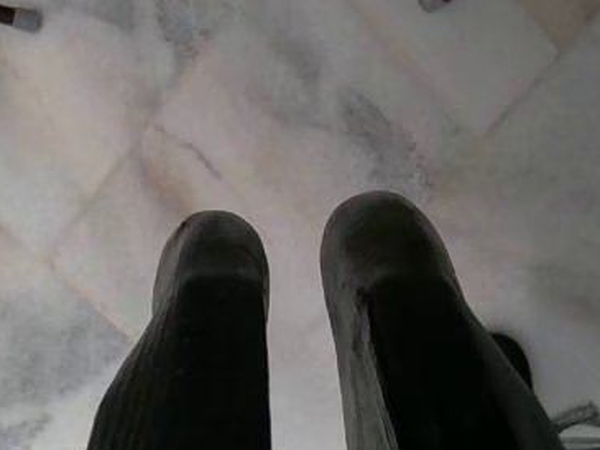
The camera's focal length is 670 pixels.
> What's the camera depth reading for the spot at pixel (316, 168) (cm)? No need to be exact.
69 cm.
> Would you say the spot at pixel (160, 125) or the spot at pixel (452, 303) is farther from the camera?
The spot at pixel (160, 125).
> Say the depth of the spot at pixel (590, 243). I need it in cm. No need to be exact.
64 cm.
> distance camera the spot at pixel (392, 69)
I need it in cm. No need to be exact.
67 cm.
> What's the camera depth reading for the spot at pixel (556, 186) (cm)? No need to be exact.
65 cm.
> How far from the spot at pixel (316, 168) is the spot at pixel (590, 243) (cm)? No need to be exact.
27 cm.
> Say the depth of the spot at pixel (247, 196). I need it in cm. No need to be exact.
70 cm.
